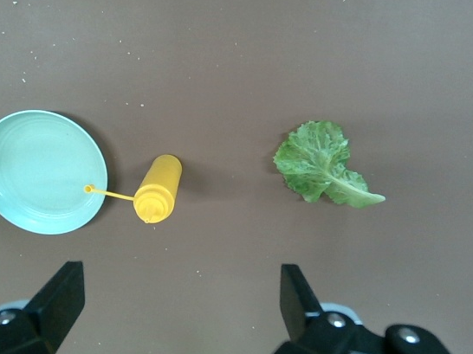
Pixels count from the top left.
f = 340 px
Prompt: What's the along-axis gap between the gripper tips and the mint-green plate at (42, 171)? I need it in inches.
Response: Approx. 14.4 in.

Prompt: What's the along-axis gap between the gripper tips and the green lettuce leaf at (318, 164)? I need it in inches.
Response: Approx. 13.3 in.

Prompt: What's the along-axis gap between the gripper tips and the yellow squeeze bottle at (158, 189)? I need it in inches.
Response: Approx. 8.7 in.

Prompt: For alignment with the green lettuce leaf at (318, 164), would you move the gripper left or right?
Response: Pretty sure it's right.

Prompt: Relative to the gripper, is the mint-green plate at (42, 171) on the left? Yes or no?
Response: yes

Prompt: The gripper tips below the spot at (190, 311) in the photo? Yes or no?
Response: No.

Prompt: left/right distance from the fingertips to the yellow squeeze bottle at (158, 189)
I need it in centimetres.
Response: It's 4.3 cm to the left.

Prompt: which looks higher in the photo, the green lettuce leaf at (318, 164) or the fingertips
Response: In the photo, the green lettuce leaf at (318, 164) appears higher than the fingertips.

